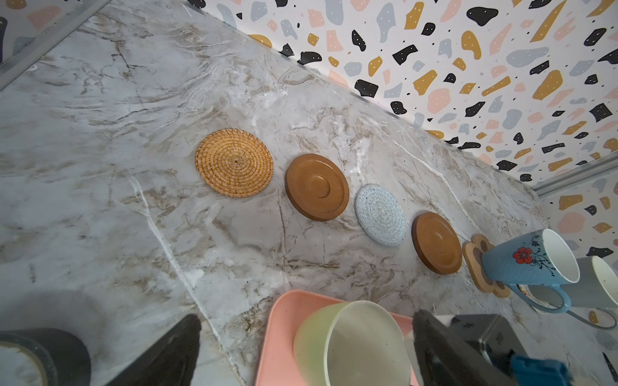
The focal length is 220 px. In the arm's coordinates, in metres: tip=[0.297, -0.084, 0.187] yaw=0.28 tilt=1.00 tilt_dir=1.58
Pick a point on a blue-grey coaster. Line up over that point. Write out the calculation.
Blue-grey coaster: pixel (380, 216)
Where the gripper would land: (241, 327)
Error right in the image ≈ 0.215 m
Error up in the image ≈ 0.155 m
Image right, in the arm's axes = (cos(yaw), sin(yaw)) = (cos(0.28), sin(0.28)) = (0.961, 0.276)
Image up, in the arm's axes = (-sin(yaw), cos(yaw)) = (-0.276, 0.961)
Move = error right × image right + error up × image up = 0.215 × (0.961, 0.276) + 0.155 × (-0.276, 0.961) = (0.164, 0.208) m
New position = tip + move = (0.297, -0.084) + (0.164, 0.208) = (0.461, 0.124) m
Length of the move = √(0.164² + 0.208²) = 0.265 m
Lined up already (within 0.02 m)? 0.265 ≥ 0.02, so no
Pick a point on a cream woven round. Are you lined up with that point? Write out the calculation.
Cream woven round: pixel (232, 156)
Where the gripper would land: (241, 327)
Error right in the image ≈ -0.038 m
Error up in the image ≈ 0.203 m
Image right, in the arm's axes = (cos(yaw), sin(yaw)) = (cos(0.28), sin(0.28)) = (0.961, 0.276)
Image up, in the arm's axes = (-sin(yaw), cos(yaw)) = (-0.276, 0.961)
Move = error right × image right + error up × image up = -0.038 × (0.961, 0.276) + 0.203 × (-0.276, 0.961) = (-0.093, 0.185) m
New position = tip + move = (0.297, -0.084) + (-0.093, 0.185) = (0.204, 0.101) m
Length of the move = √((-0.093)² + 0.185²) = 0.207 m
Lined up (within 0.02 m)? 0.207 ≥ 0.02, so no
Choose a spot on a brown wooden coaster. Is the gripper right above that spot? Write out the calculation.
Brown wooden coaster: pixel (316, 184)
Where the gripper would land: (241, 327)
Error right in the image ≈ 0.094 m
Error up in the image ≈ 0.188 m
Image right, in the arm's axes = (cos(yaw), sin(yaw)) = (cos(0.28), sin(0.28)) = (0.961, 0.276)
Image up, in the arm's axes = (-sin(yaw), cos(yaw)) = (-0.276, 0.961)
Move = error right × image right + error up × image up = 0.094 × (0.961, 0.276) + 0.188 × (-0.276, 0.961) = (0.038, 0.207) m
New position = tip + move = (0.297, -0.084) + (0.038, 0.207) = (0.335, 0.123) m
Length of the move = √(0.038² + 0.207²) = 0.210 m
Lined up (within 0.02 m)? 0.210 ≥ 0.02, so no
